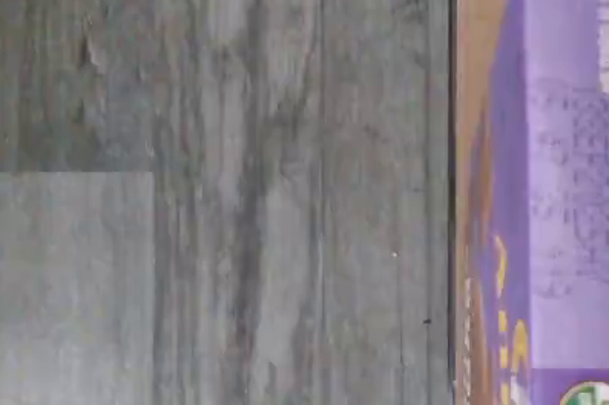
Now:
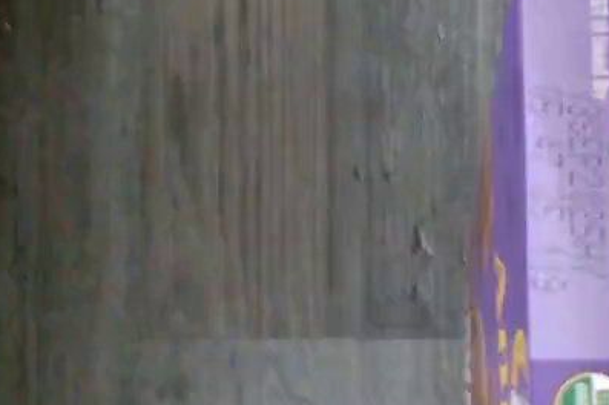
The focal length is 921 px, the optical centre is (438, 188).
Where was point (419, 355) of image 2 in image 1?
[88, 191]
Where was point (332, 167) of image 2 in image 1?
out of view
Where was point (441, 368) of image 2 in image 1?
[113, 206]
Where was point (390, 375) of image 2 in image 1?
[52, 214]
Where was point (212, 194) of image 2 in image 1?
out of view
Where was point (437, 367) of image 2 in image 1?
[109, 205]
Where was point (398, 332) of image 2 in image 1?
[62, 163]
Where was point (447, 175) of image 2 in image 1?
out of view
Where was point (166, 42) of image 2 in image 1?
out of view
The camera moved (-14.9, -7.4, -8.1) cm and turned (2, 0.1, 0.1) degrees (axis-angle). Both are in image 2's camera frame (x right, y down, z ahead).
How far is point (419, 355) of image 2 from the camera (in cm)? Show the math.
In image 1: (88, 191)
Lens distortion: small
Without the rotation = (88, 191) rotated by (-2, -0.1, -0.1) degrees = (86, 224)
Parallax in x = 86 − 419 = -333 px
Pixels from centre = 86 − 438 = -352 px
Depth = (focal length × move right − pixels from centre × move ahead) ÷ parallax = (921 × (-14.9) − (-352) × (-8.1)) ÷ (-333) = (-13722.9 − 2851.2) ÷ (-333) = -16574.1 ÷ (-333) = 49.8 cm
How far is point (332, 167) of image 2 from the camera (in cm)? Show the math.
In image 1: out of view, so can't triangulate
Depth ≈ 50.7 cm
